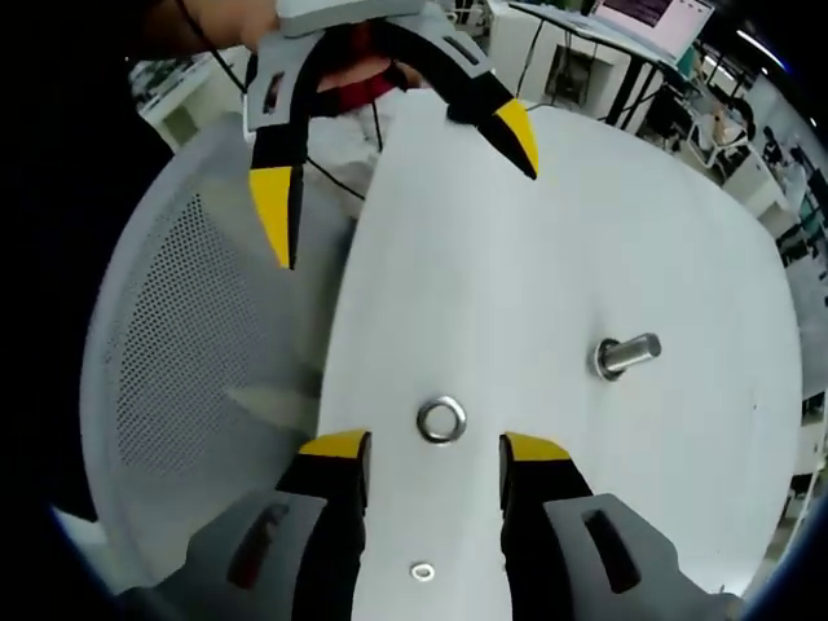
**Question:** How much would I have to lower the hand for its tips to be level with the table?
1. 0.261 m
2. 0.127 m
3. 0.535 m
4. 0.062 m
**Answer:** 4.

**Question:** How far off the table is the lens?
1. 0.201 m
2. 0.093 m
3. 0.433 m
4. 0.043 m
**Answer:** 1.

